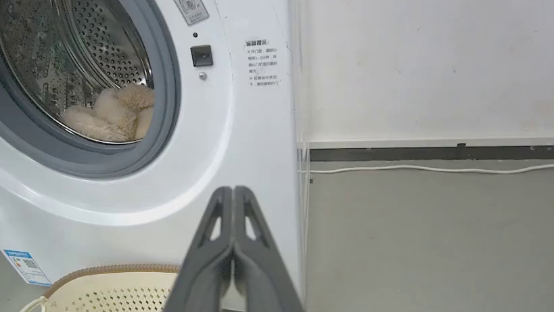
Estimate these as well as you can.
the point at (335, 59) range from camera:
867 mm
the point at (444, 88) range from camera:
878 mm
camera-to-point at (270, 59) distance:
336 mm
